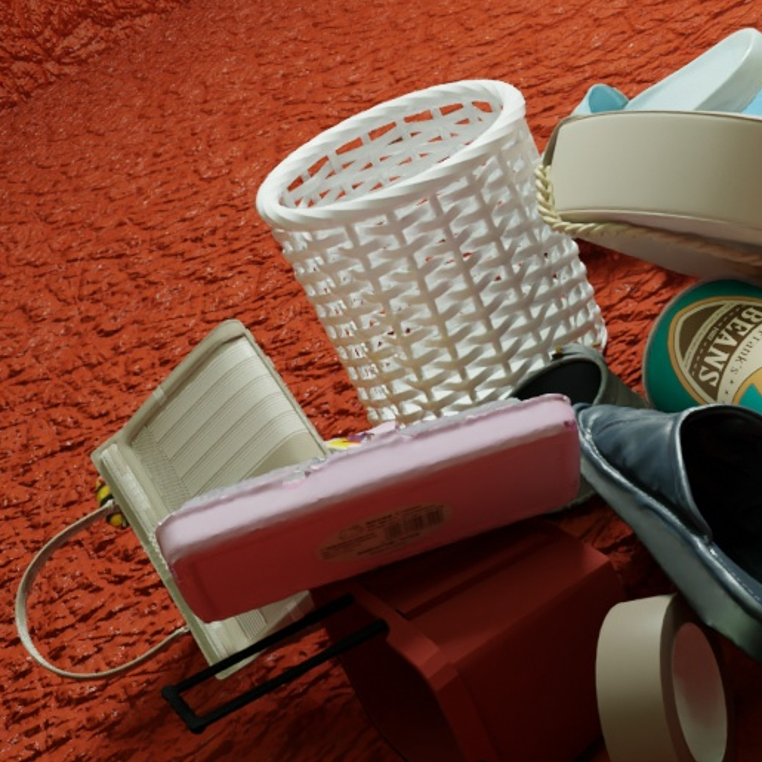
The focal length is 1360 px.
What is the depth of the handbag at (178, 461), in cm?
76.2
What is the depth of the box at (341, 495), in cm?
67.4
